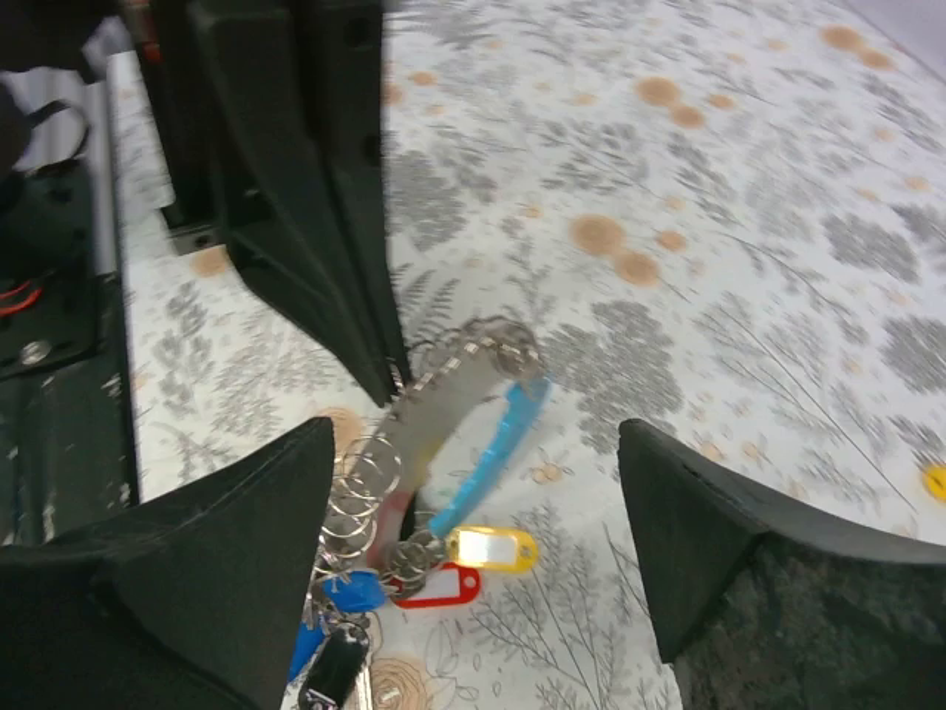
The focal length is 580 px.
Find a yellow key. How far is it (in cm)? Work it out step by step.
Location: (475, 546)
Endpoints: (446, 546), (537, 552)
Size in pixels = √((537 - 446)² + (552 - 546)²) = 91 px
Real size ≈ 5.0 cm
Distance = focal length · real size / size in pixels = 580 · 5.0 / 91 = 31.9 cm
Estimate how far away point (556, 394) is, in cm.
36.1
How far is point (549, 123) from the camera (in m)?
0.488
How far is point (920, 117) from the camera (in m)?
0.483
